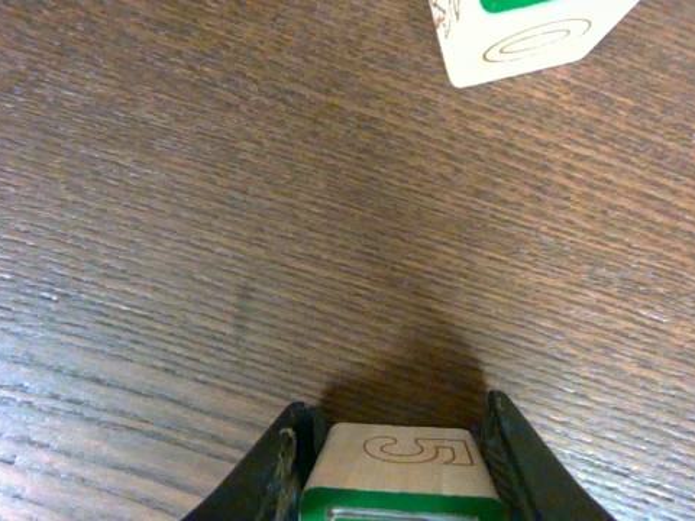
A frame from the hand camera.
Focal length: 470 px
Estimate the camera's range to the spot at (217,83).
Around 0.106 m

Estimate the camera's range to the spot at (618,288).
Around 0.098 m

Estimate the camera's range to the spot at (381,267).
Around 0.102 m

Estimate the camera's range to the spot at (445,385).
Around 0.100 m

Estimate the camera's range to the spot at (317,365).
Around 0.102 m

